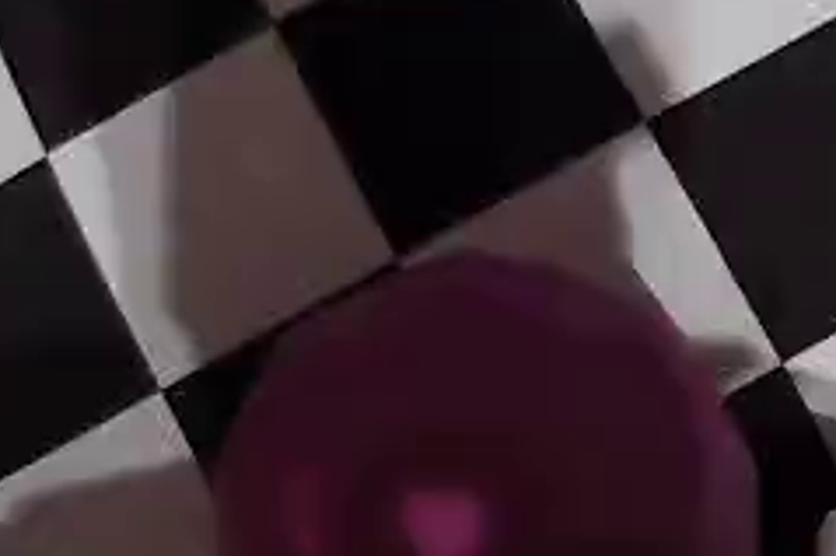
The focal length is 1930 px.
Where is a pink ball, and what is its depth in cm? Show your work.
Location: (487, 473)
Opposite edges: (222, 522), (753, 522)
Size in pixels = 753 - 222 = 531 px
Physical size ≈ 3.2 cm
Depth = focal length * physical size / size in pixels = 1930 * 3.2 / 531 = 11.6 cm
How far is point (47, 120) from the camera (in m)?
0.141
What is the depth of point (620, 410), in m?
0.112
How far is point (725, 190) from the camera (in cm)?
13.9
